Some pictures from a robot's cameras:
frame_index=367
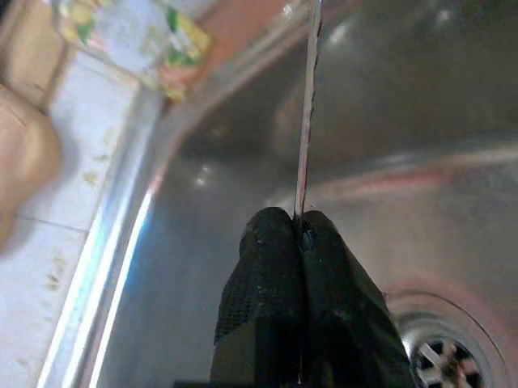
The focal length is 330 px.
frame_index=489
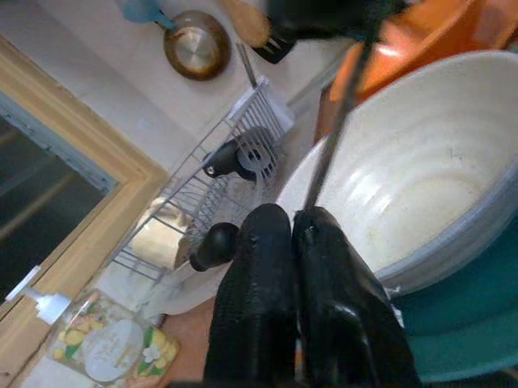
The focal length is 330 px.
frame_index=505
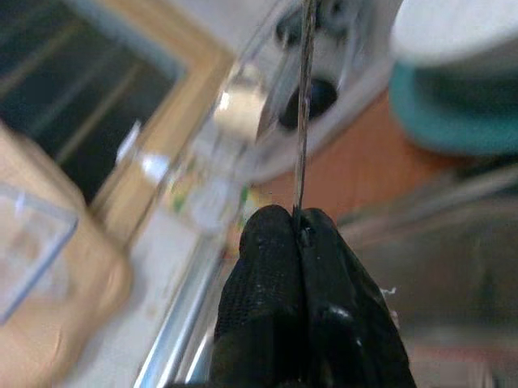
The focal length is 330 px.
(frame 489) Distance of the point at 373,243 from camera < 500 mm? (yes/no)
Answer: Yes.
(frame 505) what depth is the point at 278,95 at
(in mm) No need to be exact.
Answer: 477 mm.
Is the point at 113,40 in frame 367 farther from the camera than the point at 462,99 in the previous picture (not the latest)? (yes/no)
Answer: Yes.
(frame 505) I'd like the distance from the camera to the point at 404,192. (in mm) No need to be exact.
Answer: 221 mm.
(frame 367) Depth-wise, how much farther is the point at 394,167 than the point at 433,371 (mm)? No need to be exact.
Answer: 39 mm.
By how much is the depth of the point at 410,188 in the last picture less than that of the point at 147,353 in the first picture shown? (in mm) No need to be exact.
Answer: 79 mm.
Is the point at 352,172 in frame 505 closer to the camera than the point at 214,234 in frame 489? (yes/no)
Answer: Yes.
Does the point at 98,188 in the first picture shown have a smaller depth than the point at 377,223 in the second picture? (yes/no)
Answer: No.
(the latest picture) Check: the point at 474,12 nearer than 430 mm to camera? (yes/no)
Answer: Yes.
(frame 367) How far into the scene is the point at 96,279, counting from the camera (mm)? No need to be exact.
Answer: 338 mm.
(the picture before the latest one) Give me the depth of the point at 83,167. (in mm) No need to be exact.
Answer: 671 mm.
